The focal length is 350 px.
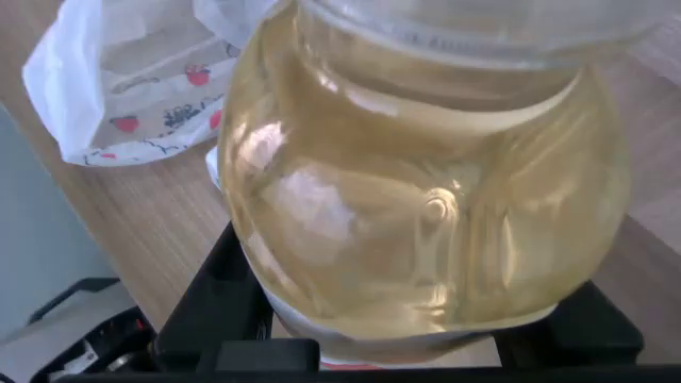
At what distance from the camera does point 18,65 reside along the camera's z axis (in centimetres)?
44.6

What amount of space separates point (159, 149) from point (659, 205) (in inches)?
21.45

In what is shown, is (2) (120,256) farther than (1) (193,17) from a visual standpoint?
No

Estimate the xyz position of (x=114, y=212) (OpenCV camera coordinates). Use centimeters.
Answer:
(-24.2, 2.5, 37.3)

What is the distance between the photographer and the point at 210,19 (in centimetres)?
47.9

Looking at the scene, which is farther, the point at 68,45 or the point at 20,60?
the point at 20,60

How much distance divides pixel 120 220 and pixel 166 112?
0.483 feet

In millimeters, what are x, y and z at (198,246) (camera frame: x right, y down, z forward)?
(-147, 61, 365)

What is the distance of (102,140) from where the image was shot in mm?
345

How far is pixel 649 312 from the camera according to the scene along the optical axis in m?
0.375

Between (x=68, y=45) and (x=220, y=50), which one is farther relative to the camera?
(x=220, y=50)

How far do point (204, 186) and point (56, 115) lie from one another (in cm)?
15.9

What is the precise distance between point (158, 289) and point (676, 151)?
1.742 ft

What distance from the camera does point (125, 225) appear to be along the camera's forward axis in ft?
1.208

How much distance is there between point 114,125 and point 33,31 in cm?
22.0

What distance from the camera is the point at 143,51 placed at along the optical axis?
470 millimetres

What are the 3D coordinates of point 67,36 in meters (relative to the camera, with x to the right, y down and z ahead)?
(-0.270, -0.152, 0.344)

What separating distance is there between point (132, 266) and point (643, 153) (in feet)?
1.778

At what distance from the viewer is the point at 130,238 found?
1.187 ft

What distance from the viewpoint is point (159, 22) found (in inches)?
18.82

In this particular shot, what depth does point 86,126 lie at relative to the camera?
340mm
